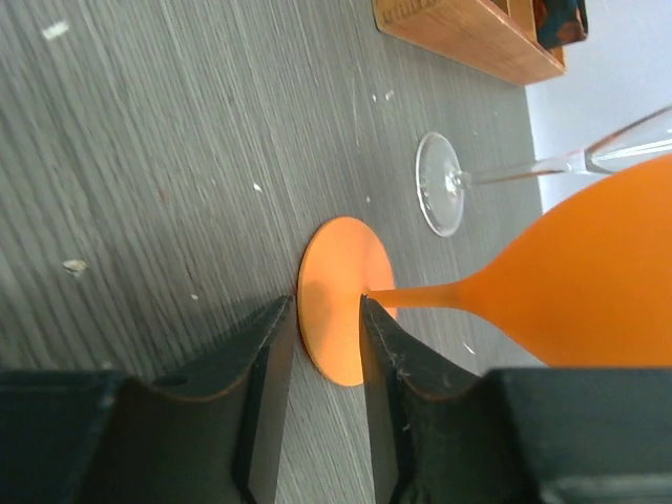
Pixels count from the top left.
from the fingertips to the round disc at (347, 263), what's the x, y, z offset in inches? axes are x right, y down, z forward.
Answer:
(0.4, -0.6, 1.2)
